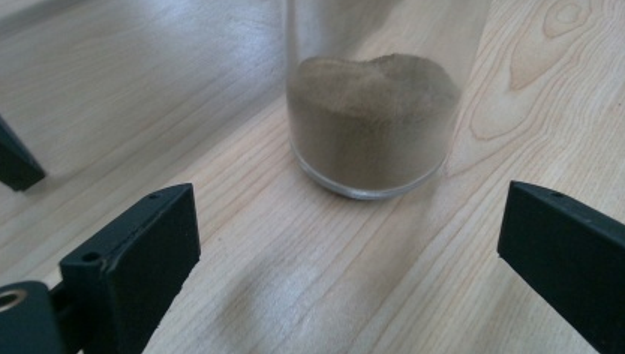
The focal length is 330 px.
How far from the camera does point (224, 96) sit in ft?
0.565

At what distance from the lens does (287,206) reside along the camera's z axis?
0.132 metres

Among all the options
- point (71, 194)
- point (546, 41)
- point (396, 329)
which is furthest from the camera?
point (546, 41)

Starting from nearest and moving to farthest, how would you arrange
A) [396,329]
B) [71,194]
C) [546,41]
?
1. [396,329]
2. [71,194]
3. [546,41]

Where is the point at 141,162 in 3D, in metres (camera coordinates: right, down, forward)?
(-0.079, -0.007, 0.149)

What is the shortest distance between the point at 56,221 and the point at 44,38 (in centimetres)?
15.8

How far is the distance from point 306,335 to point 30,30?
272mm

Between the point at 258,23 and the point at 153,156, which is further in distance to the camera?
the point at 258,23

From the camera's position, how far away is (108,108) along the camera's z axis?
17.2 cm

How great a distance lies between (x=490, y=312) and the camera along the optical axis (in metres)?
0.107

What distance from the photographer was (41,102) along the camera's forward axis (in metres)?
0.177

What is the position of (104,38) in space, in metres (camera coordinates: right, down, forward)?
(-0.138, -0.092, 0.212)

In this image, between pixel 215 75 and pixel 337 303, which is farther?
pixel 215 75

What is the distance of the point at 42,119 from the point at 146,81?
5.5 cm

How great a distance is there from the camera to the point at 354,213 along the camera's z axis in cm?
13.0

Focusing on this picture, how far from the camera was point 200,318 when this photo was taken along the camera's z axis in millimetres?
109

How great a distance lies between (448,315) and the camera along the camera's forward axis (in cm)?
10.7

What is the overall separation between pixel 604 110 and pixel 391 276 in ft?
0.462

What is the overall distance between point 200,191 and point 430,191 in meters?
0.097

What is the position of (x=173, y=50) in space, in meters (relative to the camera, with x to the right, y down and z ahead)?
(-0.087, -0.079, 0.200)

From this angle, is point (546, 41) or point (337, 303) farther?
point (546, 41)

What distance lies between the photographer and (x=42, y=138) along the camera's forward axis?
16.1 centimetres

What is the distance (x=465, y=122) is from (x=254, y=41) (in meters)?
0.134
